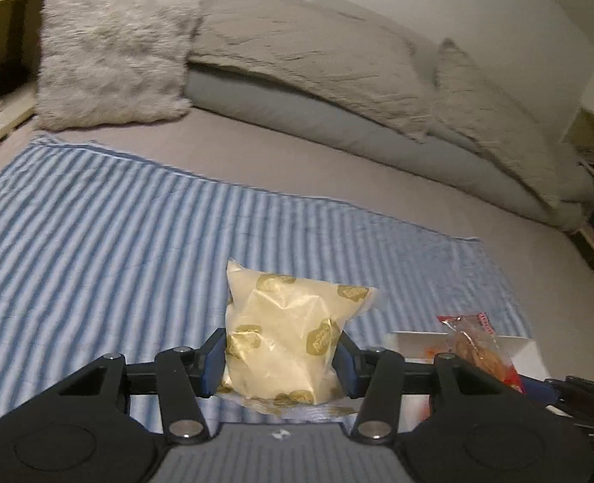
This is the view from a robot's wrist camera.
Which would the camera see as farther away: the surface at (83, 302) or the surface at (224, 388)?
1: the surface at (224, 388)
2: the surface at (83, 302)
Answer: 2
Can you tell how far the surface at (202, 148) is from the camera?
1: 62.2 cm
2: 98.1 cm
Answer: 1
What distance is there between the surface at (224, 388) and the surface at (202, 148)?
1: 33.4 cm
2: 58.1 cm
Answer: 2
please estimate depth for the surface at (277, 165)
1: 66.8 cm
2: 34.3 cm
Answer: 1
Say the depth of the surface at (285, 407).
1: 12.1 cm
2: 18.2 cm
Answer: 1
